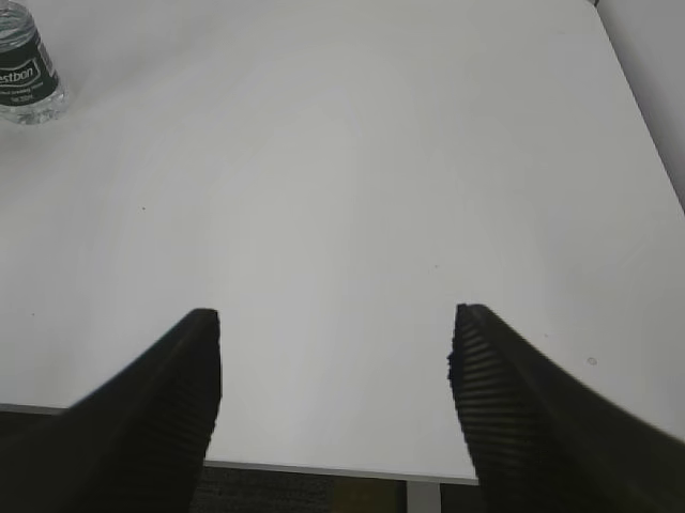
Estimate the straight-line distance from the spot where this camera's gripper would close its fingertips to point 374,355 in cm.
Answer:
26.3

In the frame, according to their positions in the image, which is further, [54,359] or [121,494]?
[54,359]

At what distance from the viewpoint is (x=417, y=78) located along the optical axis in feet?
1.834

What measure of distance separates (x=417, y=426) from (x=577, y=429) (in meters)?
0.295

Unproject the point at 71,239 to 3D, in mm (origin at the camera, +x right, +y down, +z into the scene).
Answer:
(-216, 2, 418)

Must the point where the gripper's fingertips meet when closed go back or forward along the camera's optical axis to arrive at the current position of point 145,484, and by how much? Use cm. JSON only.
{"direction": "back", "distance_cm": 4.4}

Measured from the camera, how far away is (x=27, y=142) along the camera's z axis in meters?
0.477

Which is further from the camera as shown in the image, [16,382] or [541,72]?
[541,72]

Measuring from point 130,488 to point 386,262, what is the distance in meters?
0.356

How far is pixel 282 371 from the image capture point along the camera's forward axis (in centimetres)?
36.5

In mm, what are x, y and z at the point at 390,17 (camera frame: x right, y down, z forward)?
(53, -258, 621)

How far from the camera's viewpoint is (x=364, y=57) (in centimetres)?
57.5

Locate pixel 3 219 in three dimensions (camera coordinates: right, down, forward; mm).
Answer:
(-275, -14, 426)

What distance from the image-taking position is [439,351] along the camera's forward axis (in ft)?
1.251

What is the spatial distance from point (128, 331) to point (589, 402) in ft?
1.162

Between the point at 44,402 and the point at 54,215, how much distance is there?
15.8 centimetres

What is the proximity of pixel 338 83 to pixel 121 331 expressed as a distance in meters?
0.322

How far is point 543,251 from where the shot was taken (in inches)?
17.25

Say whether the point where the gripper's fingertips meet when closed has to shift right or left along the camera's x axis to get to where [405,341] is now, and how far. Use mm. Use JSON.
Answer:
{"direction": "right", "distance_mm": 45}

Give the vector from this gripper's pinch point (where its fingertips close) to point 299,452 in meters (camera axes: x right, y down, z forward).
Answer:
(-0.028, 0.112, 0.214)

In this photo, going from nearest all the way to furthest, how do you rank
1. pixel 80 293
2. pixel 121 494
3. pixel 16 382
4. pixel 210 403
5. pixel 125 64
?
pixel 121 494, pixel 210 403, pixel 16 382, pixel 80 293, pixel 125 64

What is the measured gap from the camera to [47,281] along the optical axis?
0.395 meters

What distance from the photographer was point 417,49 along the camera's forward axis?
589 millimetres

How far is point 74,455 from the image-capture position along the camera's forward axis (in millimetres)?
67

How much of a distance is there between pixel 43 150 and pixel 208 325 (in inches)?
17.64

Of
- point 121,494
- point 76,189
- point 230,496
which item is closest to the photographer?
point 121,494
